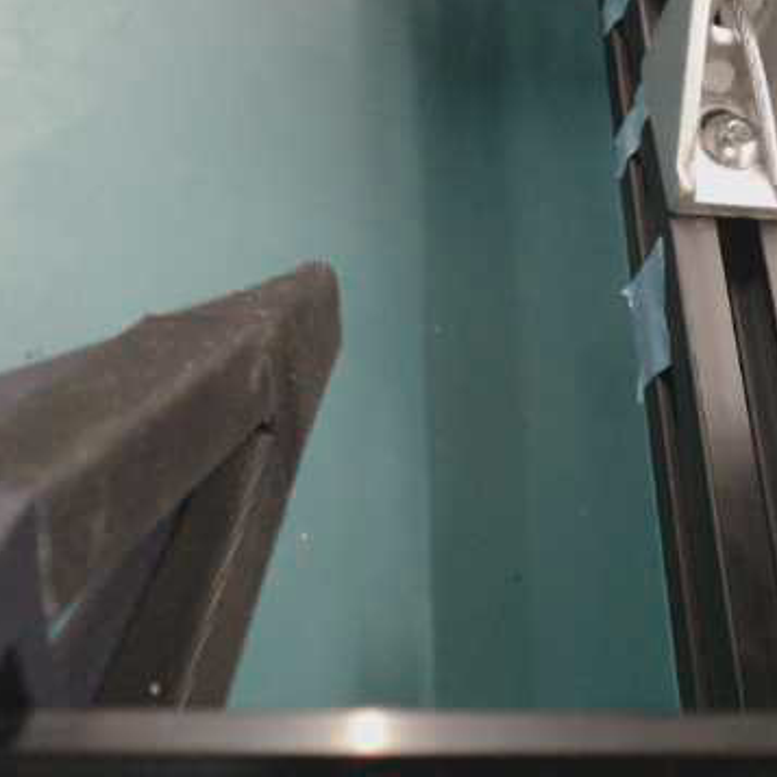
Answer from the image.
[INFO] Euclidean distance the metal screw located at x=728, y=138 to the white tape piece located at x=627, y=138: 21 mm
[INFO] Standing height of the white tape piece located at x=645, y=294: 30 mm
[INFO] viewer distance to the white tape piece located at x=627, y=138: 209 mm
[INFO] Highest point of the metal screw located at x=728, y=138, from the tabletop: 41 mm
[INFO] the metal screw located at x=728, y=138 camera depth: 192 mm
